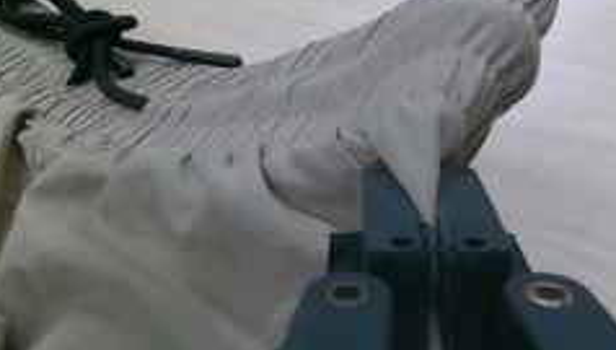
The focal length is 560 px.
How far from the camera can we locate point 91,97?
219mm

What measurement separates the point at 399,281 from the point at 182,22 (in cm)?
35.7

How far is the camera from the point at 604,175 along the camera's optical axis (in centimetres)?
23.3

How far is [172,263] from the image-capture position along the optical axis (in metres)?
0.17

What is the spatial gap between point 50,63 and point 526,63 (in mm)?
197

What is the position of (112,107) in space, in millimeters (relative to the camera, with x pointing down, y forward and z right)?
(-24, 211, -70)

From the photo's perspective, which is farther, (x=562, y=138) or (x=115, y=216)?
(x=562, y=138)

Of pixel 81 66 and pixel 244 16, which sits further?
pixel 244 16

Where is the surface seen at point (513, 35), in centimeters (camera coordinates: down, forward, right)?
(-2.9, 11.3, 4.3)

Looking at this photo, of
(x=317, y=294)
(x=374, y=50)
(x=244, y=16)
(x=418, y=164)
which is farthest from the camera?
(x=244, y=16)

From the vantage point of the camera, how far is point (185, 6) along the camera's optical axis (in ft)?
1.36

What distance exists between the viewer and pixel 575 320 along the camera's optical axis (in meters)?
0.06

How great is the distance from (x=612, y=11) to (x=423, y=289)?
30.0cm

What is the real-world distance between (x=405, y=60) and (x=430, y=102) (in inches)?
1.04

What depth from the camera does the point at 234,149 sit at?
0.17 m

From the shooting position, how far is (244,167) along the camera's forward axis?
151 mm

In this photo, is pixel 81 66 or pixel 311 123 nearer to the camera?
pixel 311 123

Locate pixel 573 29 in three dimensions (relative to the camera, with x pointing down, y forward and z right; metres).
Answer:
(-0.083, 0.304, 0.151)

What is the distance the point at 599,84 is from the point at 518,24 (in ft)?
0.62

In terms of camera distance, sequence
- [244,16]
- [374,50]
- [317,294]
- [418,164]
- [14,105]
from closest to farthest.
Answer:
[317,294] < [418,164] < [374,50] < [14,105] < [244,16]

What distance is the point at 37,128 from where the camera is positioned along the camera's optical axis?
21.3cm

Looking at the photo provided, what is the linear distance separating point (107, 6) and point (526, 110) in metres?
0.32

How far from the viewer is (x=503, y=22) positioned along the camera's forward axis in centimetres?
11.3
